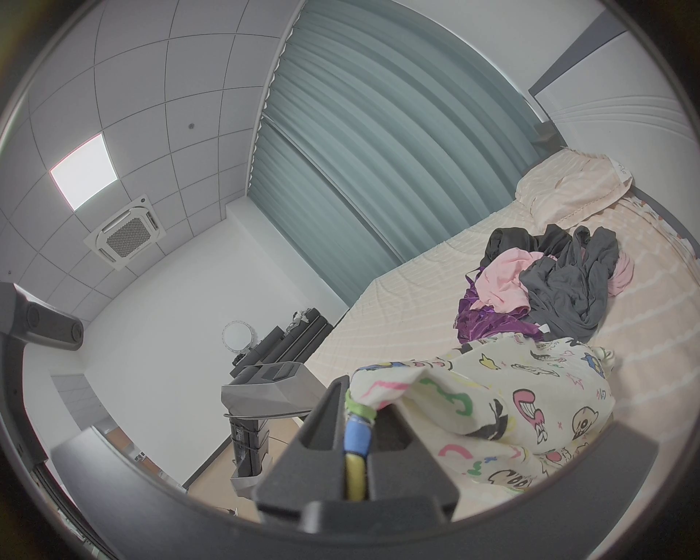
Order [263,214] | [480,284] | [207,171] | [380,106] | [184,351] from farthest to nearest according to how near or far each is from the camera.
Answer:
[263,214] → [184,351] → [207,171] → [380,106] → [480,284]

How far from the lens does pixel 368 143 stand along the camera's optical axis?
1.438 m

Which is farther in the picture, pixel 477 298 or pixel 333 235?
pixel 333 235

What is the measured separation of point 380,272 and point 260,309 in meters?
2.083

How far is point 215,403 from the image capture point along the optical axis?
2156mm

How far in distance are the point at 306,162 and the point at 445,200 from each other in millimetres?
1565

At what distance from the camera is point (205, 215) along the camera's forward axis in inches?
102.12

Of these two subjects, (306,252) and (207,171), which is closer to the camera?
(207,171)

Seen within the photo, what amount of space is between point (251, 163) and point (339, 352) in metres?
3.005

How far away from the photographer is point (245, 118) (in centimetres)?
168.8

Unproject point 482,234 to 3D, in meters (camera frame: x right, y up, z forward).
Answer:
(0.729, 0.251, 0.880)

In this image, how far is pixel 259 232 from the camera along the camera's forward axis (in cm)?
297.4

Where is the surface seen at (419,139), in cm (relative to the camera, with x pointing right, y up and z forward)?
(54.2, 108.9, 119.9)

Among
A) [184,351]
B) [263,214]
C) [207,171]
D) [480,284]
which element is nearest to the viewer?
[480,284]

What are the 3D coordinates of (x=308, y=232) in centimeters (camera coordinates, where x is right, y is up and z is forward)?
(-59.8, 70.2, 269.2)

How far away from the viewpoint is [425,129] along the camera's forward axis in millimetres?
1126

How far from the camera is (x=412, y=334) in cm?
72.1

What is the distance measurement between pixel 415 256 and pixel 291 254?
81.44 inches

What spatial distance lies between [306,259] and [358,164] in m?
1.895

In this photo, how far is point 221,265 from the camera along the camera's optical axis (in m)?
2.882

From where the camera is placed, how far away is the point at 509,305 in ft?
1.161

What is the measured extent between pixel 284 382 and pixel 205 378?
3.185m

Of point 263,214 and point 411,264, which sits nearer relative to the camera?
point 411,264
